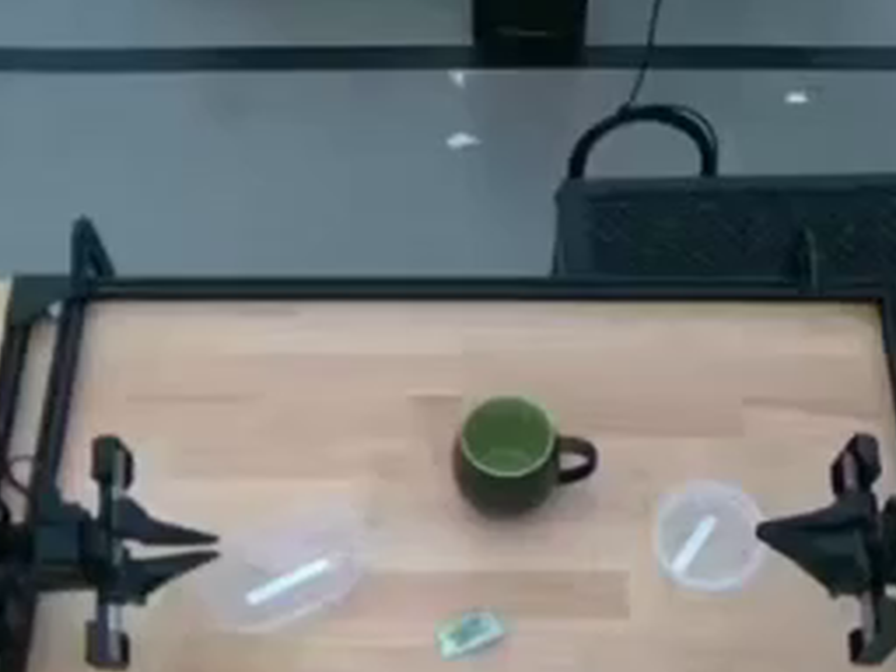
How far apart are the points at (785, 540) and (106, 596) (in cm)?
51.8
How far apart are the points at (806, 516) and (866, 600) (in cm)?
7.5
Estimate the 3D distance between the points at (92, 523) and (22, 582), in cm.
6.9
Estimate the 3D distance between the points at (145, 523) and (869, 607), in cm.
55.3
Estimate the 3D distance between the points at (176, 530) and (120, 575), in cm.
5.6
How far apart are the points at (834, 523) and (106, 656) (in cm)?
55.6
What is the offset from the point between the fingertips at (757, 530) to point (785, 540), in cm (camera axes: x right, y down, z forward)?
1.9, 0.7, -0.7
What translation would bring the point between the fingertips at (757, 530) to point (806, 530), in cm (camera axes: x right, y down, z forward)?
3.8, 0.0, 0.3
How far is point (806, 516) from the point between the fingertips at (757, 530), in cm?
3.9
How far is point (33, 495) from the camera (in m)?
0.820
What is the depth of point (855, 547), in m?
0.821
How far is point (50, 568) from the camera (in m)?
0.807
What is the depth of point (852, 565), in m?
0.824
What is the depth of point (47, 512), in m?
0.806
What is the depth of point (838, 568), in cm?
84.6
